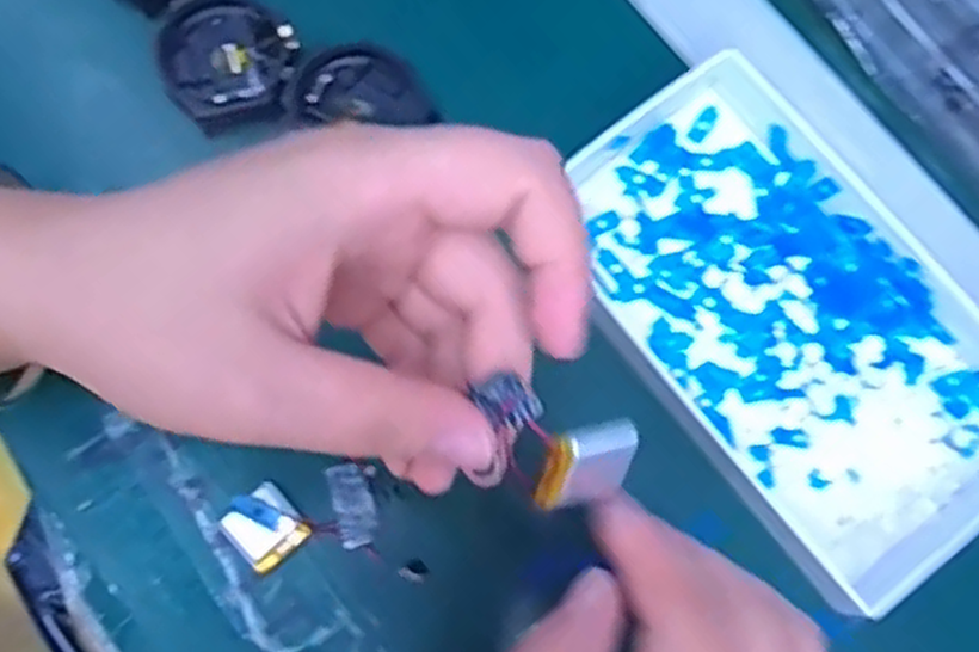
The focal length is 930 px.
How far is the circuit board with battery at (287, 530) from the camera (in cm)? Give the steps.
Edges: (220, 532), (376, 492)
Physical size ≈ 5.4 cm
Apparent size = sqrt((376 - 220)^2 + (532 - 492)^2) = 161 px
Distance from the camera = focal length * physical size / apparent size = 930 * 5.4 / 161 = 31.2 cm
